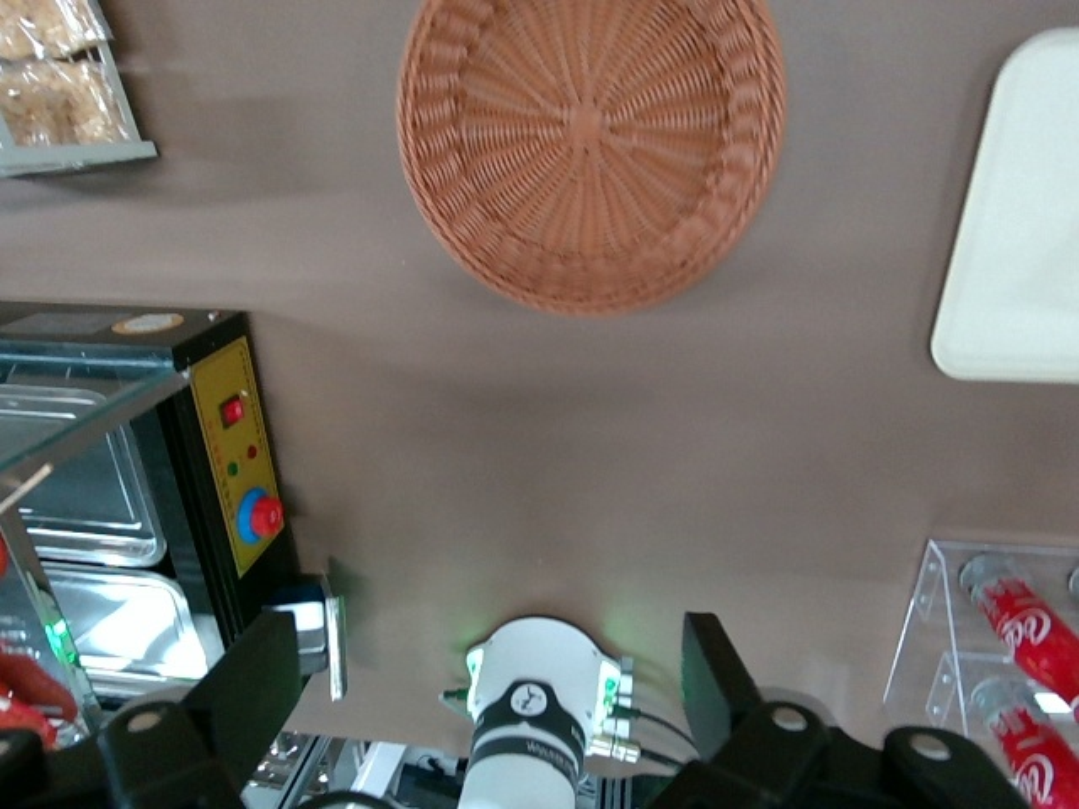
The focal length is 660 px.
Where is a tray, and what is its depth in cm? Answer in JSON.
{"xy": [1022, 218], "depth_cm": 52.1}
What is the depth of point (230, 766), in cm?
11.6
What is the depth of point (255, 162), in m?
0.591
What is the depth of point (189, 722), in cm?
10.9
